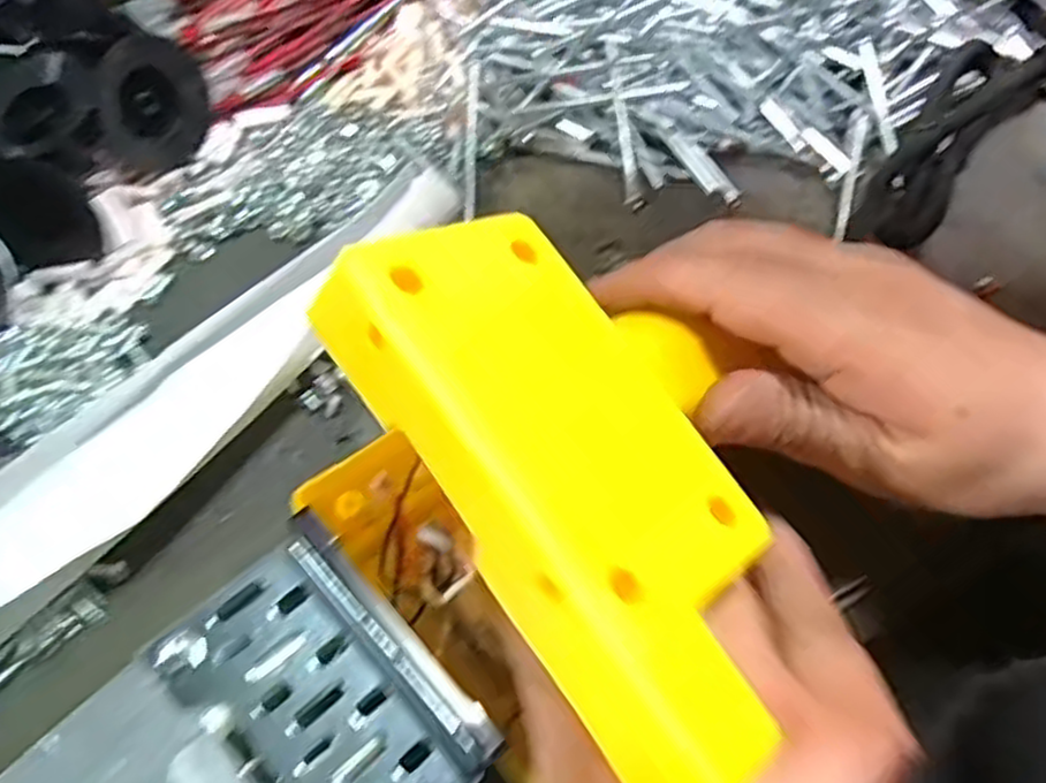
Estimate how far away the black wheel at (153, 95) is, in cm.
31.2
